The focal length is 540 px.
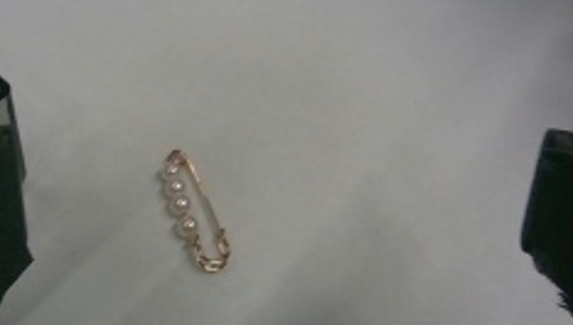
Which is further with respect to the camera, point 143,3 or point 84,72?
point 143,3

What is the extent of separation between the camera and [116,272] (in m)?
0.133

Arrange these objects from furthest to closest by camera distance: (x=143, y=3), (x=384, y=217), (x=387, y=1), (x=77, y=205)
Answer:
(x=387, y=1) → (x=143, y=3) → (x=384, y=217) → (x=77, y=205)

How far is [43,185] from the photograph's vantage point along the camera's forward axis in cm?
14.0

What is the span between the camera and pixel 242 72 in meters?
0.182

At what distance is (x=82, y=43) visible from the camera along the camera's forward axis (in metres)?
0.171

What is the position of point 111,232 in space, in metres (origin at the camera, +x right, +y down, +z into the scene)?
(-0.046, 0.019, 0.138)

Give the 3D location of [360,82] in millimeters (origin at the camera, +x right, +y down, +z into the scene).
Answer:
(26, -29, 193)

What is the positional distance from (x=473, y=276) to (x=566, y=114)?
0.288ft

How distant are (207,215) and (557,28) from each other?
0.183m

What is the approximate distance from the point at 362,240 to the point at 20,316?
92mm

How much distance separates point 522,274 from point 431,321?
0.035 m

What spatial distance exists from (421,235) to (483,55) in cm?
9.3

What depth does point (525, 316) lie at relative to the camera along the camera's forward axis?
0.158 metres

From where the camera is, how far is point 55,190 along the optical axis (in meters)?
0.140

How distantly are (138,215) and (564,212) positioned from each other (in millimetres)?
101

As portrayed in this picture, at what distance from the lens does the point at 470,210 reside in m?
0.174

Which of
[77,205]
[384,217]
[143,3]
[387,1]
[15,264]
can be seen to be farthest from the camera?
[387,1]

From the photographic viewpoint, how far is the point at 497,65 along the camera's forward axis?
21.8cm

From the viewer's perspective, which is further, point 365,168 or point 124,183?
point 365,168

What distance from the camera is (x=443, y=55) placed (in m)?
0.213

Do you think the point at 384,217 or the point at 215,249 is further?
the point at 384,217

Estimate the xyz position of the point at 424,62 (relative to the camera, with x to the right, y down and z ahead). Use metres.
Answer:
(0.052, -0.038, 0.208)
